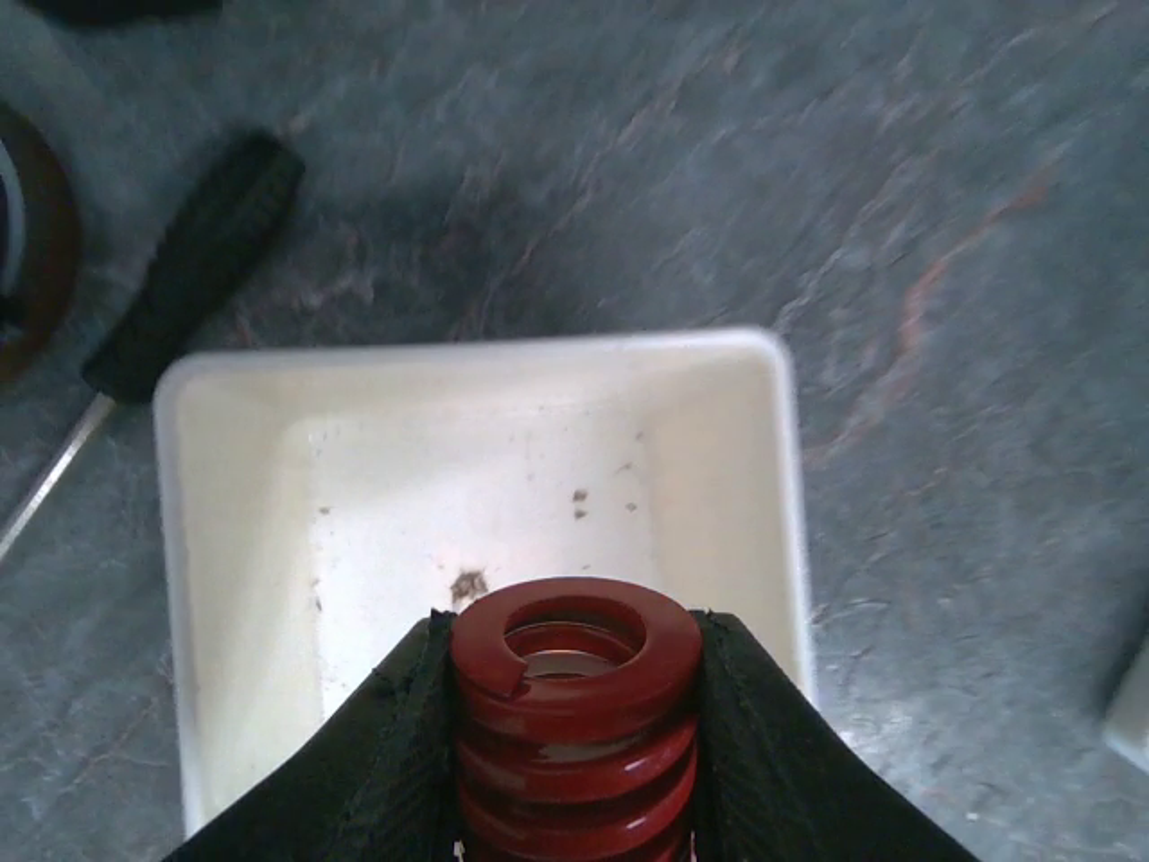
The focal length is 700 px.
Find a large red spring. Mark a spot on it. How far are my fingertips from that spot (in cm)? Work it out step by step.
Where the fingertips would meet: pixel (590, 684), depth ≈ 9.5 cm
Large red spring: pixel (568, 650), depth ≈ 9.5 cm
Ahead = object depth − fingertip depth = 9.5 − 9.5 = 0.0 cm
Right of the fingertips ≈ -0.3 cm
Down from the fingertips ≈ -0.5 cm
Distance = √(ahead² + right² + down²) = √(0.0² + (-0.3)² + (-0.5)²) = 0.6 cm
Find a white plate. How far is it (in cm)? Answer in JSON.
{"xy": [342, 485], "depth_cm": 18.0}
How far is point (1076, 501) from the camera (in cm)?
22.3
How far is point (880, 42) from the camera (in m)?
0.219
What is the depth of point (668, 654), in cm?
8.1
